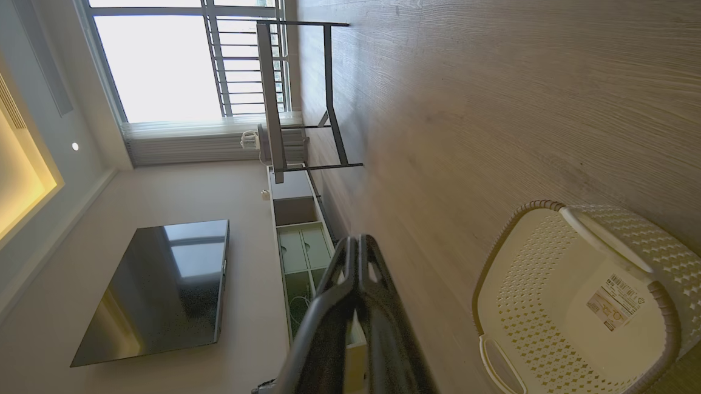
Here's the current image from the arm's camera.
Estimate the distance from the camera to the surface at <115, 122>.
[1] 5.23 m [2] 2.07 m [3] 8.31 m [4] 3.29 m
4
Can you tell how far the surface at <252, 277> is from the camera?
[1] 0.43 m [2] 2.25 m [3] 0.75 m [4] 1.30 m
2
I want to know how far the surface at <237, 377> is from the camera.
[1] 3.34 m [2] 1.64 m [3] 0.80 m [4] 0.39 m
2
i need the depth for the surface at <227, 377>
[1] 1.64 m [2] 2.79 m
1
